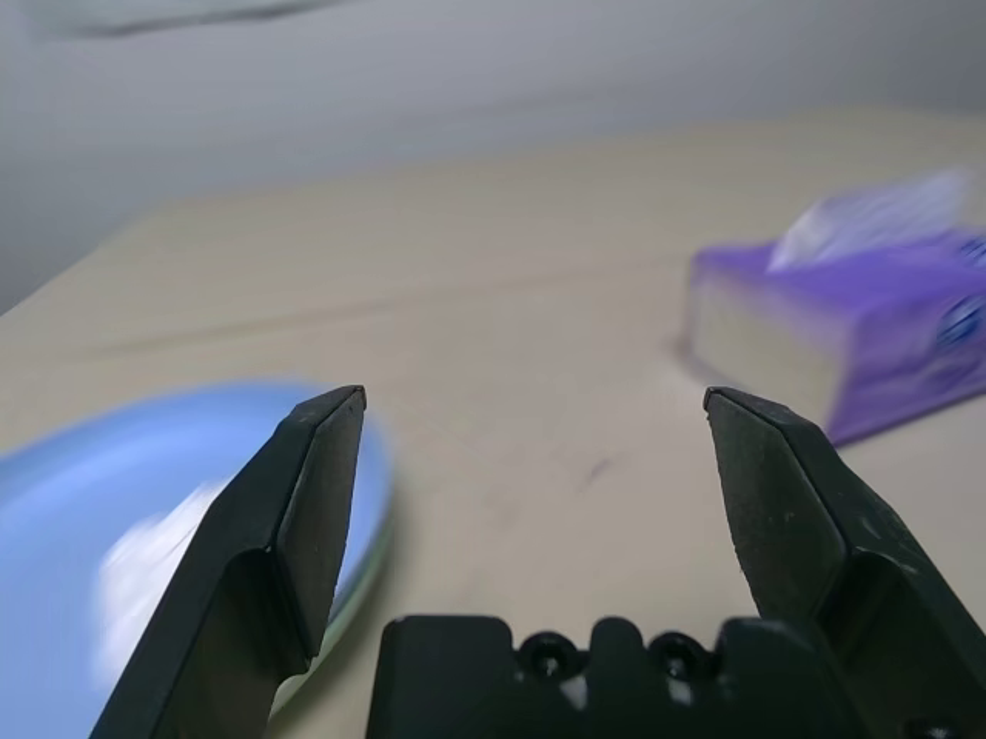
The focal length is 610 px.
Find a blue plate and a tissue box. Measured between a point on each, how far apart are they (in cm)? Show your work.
Blue plate: at (83, 484), depth ≈ 28.2 cm
Tissue box: at (868, 339), depth ≈ 25.8 cm
Difference in the image plane ≈ 35.9 cm
Depth difference = 28.2 − 25.8 = 2.4 cm
Straight-line distance = √(difference in the image plane² + depth difference²) = √(35.9² + 2.4²) = 36.0 cm
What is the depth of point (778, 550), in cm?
9.4
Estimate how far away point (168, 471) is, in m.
0.287
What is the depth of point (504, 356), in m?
0.391
